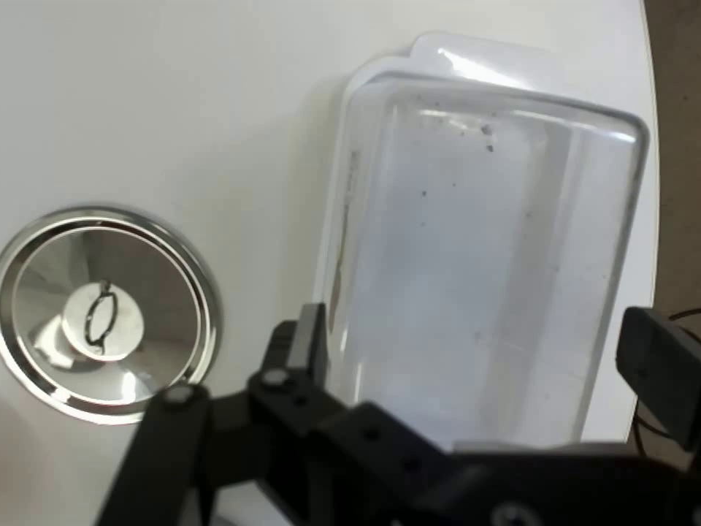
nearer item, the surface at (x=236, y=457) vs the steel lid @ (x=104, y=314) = the surface at (x=236, y=457)
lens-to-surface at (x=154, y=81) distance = 22.2 centimetres
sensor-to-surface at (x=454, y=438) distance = 25.1 centimetres
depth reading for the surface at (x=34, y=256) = 23.6 centimetres
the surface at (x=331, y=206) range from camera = 23.0 centimetres
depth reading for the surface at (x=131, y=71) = 22.1 centimetres
